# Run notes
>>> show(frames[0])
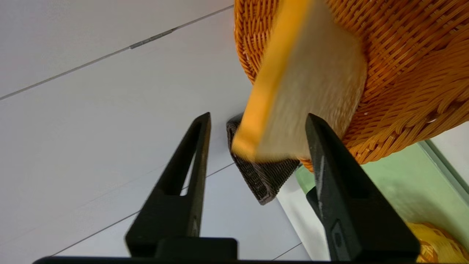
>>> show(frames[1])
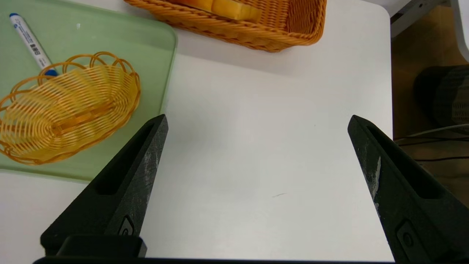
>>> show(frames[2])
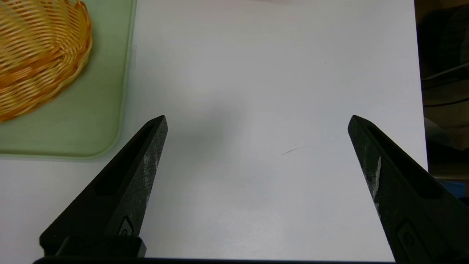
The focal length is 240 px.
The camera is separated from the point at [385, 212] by 8.6 cm.
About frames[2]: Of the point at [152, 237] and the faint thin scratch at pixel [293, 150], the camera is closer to the point at [152, 237].
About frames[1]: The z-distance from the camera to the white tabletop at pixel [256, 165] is 37.3 cm.
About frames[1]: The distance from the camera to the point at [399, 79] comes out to 140.7 cm.
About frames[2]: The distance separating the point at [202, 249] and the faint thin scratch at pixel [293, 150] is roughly 15.8 cm.
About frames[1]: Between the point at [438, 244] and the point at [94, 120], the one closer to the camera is the point at [438, 244].
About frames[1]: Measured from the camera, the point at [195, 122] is 37.4 cm away.
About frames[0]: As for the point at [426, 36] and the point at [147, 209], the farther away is the point at [426, 36].
